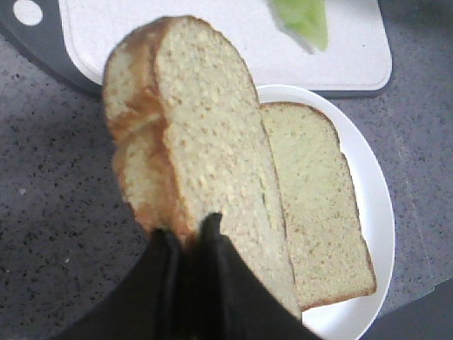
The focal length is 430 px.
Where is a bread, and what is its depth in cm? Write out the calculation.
Pixel: (328, 251)
Edge pixels: (300, 105), (339, 301)
Apparent size = sqrt((339 - 300)^2 + (301 - 105)^2) = 200 px
Real size: about 14.0 cm
Depth = focal length * real size / apparent size = 430 * 14.0 / 200 = 30.1 cm
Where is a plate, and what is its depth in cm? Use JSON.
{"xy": [342, 322], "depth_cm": 30.3}
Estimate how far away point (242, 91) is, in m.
0.170
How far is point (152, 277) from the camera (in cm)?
9.5
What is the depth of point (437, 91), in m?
0.446
